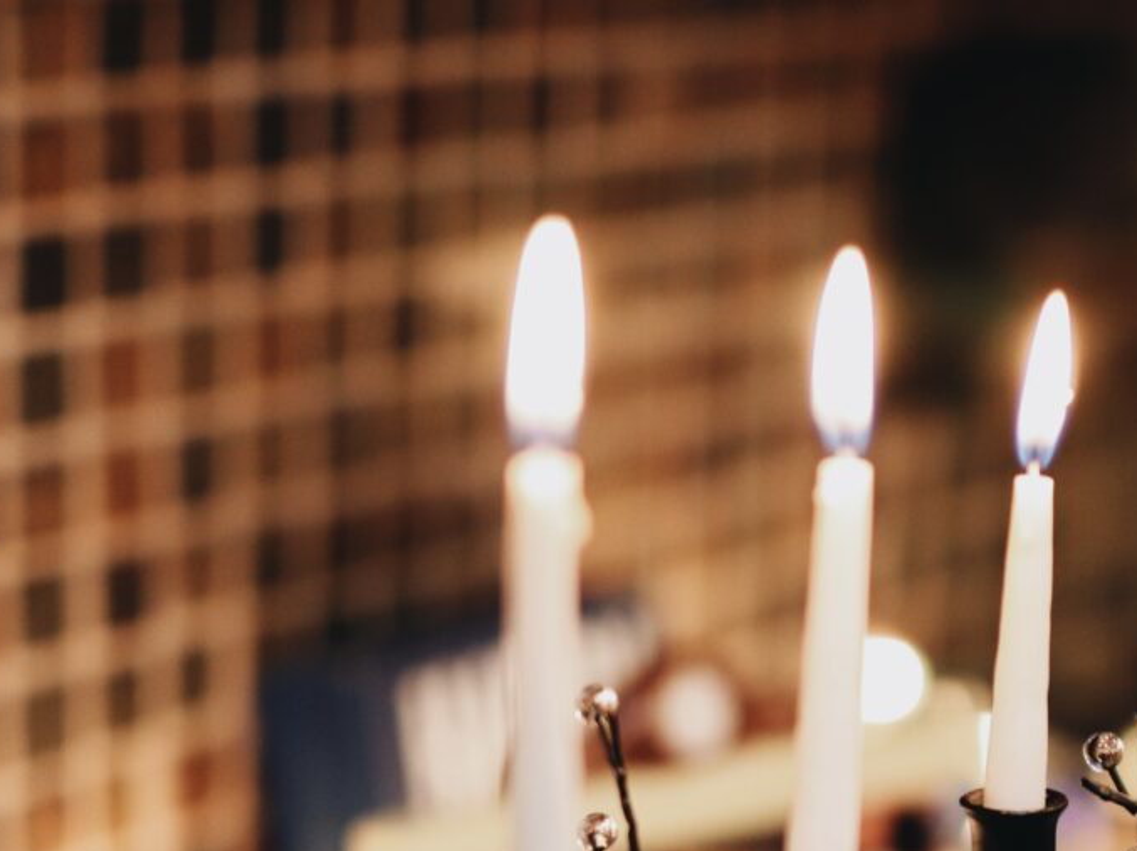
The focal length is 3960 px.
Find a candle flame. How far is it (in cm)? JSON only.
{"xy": [544, 338], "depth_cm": 50.0}
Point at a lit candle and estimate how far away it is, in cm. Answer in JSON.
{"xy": [544, 628], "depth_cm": 50.0}
